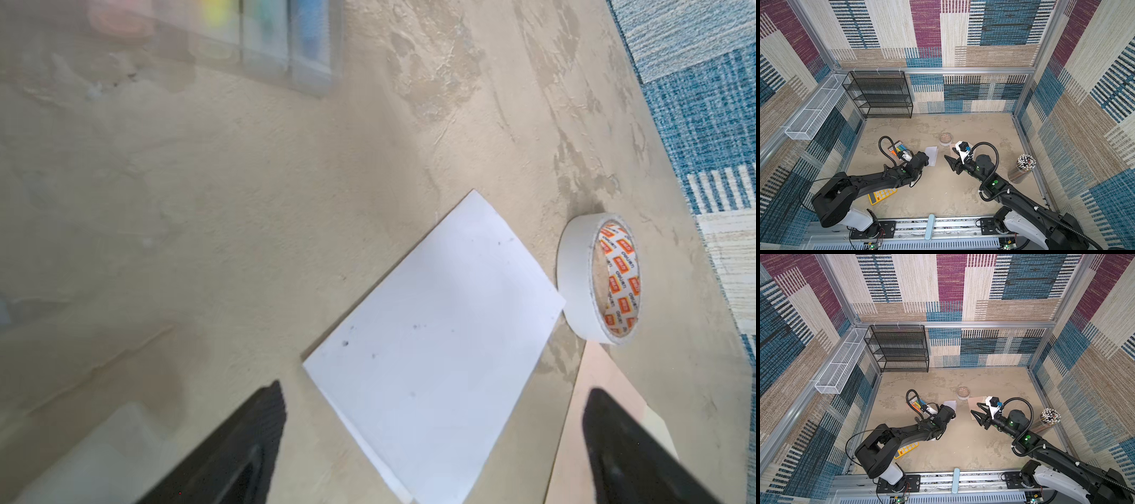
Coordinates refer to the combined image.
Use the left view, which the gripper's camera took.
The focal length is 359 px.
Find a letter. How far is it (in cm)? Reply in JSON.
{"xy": [436, 338], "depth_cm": 16.8}
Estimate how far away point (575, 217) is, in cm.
28.8
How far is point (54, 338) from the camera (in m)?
0.100
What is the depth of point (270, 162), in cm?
14.2
